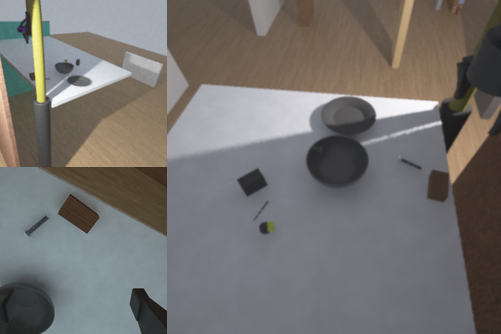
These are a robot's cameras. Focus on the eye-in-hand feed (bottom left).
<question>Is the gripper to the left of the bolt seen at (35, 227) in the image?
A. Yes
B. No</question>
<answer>B. No</answer>
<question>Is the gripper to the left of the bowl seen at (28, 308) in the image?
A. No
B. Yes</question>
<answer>A. No</answer>
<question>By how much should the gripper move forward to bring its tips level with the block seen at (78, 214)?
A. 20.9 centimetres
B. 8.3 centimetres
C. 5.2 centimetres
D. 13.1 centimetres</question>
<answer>A. 20.9 centimetres</answer>
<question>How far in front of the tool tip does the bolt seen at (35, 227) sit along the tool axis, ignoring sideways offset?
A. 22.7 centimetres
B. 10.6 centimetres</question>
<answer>A. 22.7 centimetres</answer>
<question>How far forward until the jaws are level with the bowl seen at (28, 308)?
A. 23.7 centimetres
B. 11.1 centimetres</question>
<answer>A. 23.7 centimetres</answer>
